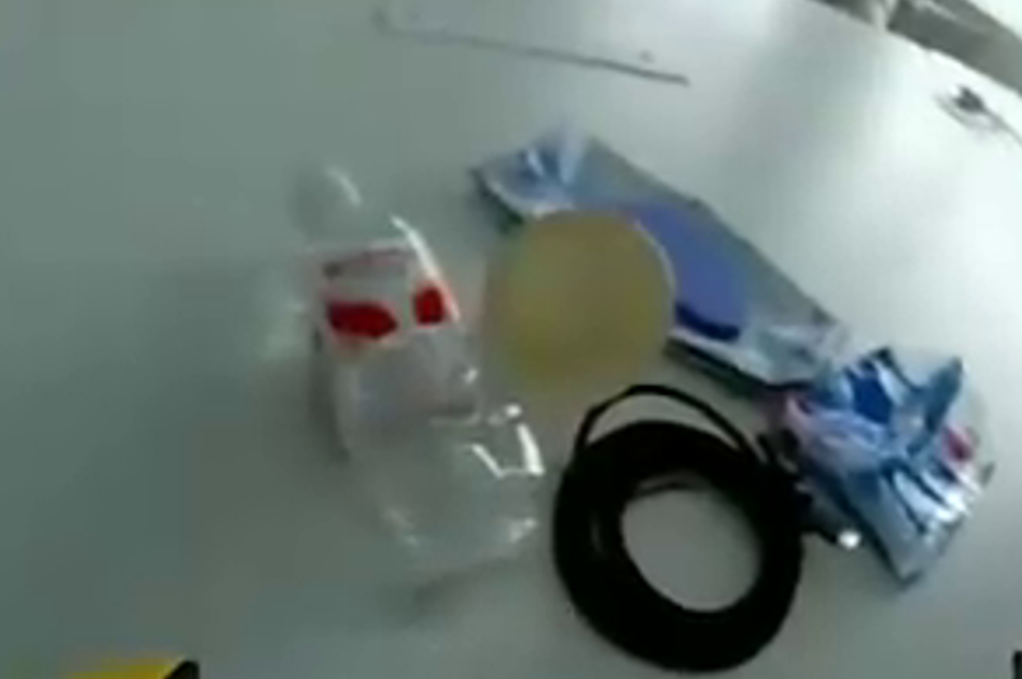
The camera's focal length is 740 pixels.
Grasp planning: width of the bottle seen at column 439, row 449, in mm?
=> My estimate is 56 mm.
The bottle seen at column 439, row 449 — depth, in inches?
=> It's 10.7 in away.
